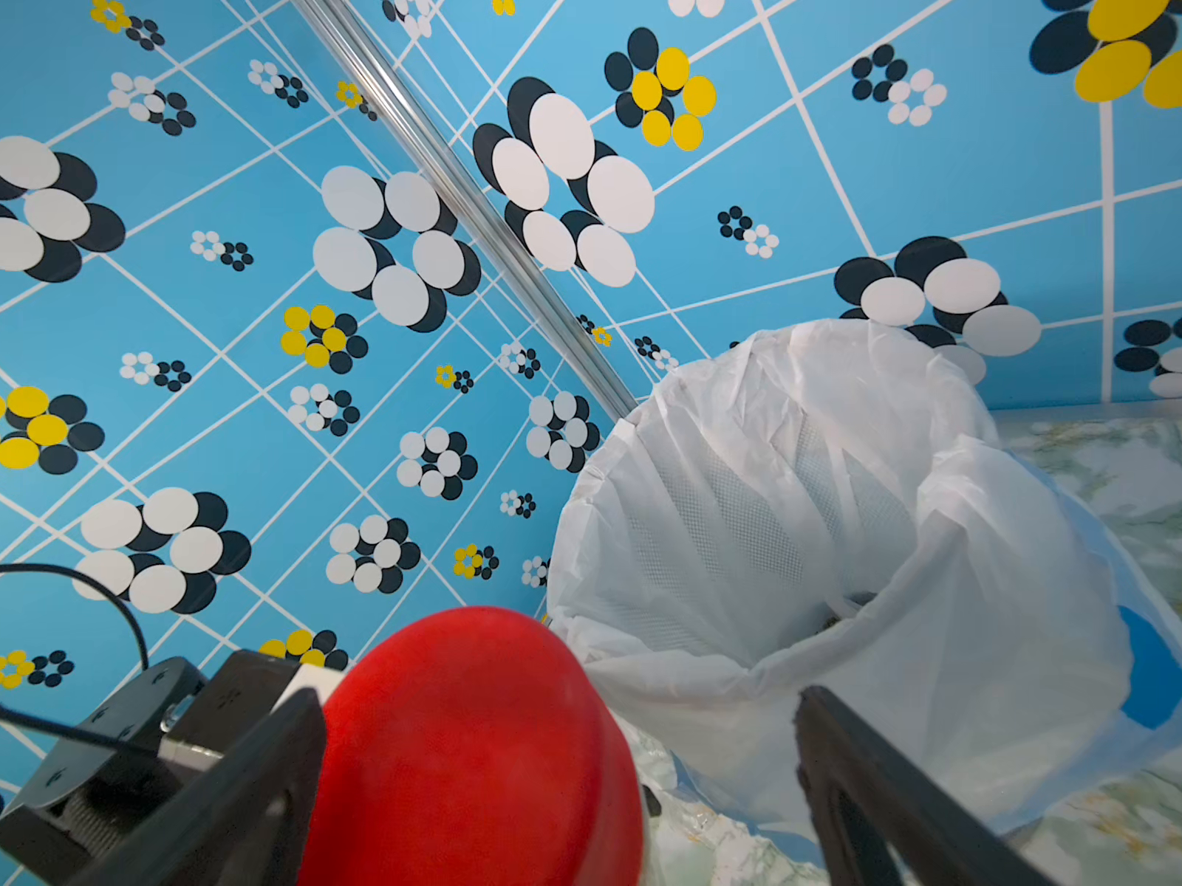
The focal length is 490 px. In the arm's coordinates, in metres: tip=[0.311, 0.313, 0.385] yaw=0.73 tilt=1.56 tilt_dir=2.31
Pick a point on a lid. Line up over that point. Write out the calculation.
Lid: pixel (478, 753)
Where the gripper would land: (550, 715)
Gap right in the image: about -0.011 m
Gap up in the image: about -0.006 m
Image right, in the arm's axes = (cos(yaw), sin(yaw)) = (cos(0.73), sin(0.73)) = (0.745, 0.667)
Image up, in the arm's axes = (-sin(yaw), cos(yaw)) = (-0.667, 0.745)
Move = gap right * image right + gap up * image up = -0.011 * (0.745, 0.667) + (-0.006) * (-0.667, 0.745) = (-0.004, -0.012) m
Target = tip + move = (0.311, 0.313) + (-0.004, -0.012) = (0.307, 0.301) m
Length of the move = sqrt((-0.004)^2 + (-0.012)^2) = 0.013 m
Already lined up (within 0.02 m)? 0.013 < 0.02, so yes
